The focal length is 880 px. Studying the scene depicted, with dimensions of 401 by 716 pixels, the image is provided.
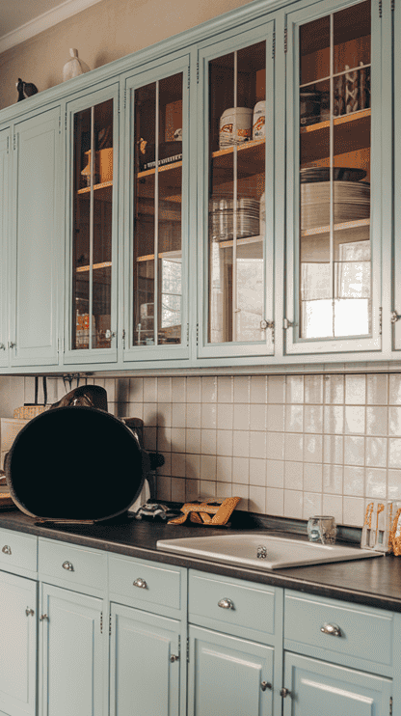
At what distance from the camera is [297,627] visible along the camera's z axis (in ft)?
7.40

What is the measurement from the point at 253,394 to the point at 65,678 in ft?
4.07

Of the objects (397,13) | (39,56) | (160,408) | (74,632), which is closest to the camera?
(397,13)

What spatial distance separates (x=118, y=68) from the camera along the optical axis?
3520 mm

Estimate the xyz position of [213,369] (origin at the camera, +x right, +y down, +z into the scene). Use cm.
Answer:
(5, 4, 310)

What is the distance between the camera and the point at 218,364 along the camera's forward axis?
9.73ft

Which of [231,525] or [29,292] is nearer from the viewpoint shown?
[231,525]

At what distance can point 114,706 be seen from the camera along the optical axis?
9.39 feet

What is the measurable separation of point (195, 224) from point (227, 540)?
109 cm

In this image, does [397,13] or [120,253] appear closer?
[397,13]

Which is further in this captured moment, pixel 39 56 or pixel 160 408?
pixel 39 56

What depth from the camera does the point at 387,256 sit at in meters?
2.44

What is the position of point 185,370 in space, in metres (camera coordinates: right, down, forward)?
(-0.05, 0.05, 3.25)

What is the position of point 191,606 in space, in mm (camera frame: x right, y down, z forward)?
(-28, 742, 2590)

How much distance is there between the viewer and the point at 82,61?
4.36 metres

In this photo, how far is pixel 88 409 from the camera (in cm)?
330

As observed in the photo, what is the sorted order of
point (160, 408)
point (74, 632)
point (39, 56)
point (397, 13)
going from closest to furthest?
point (397, 13) → point (74, 632) → point (160, 408) → point (39, 56)

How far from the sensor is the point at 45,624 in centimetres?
322

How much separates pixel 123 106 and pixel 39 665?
7.02 feet

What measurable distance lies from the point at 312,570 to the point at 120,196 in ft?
5.71

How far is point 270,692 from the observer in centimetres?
232

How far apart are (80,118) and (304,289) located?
152 cm

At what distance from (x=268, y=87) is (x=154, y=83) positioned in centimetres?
64
